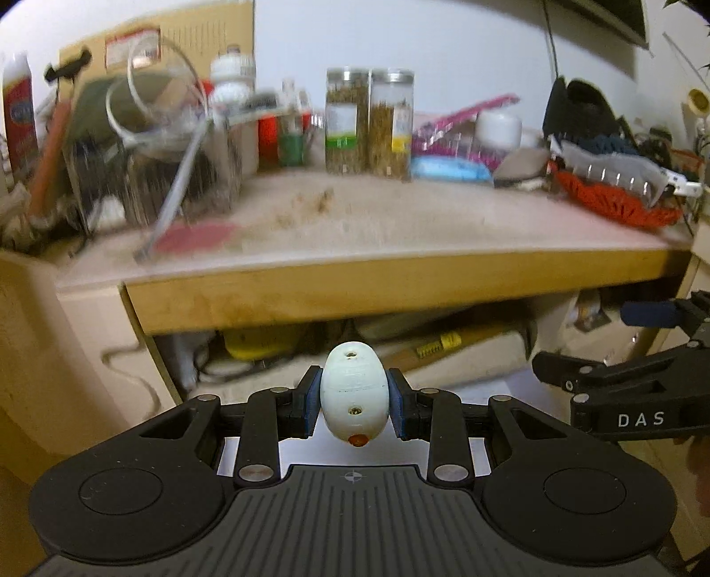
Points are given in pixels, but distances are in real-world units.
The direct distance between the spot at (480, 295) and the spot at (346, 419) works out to 19.4 cm.
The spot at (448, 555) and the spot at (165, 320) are 25.2 cm apart.
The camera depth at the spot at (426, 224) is 27.8 cm.
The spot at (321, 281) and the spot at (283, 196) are 15.1 cm apart.
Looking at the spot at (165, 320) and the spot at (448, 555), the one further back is the spot at (165, 320).
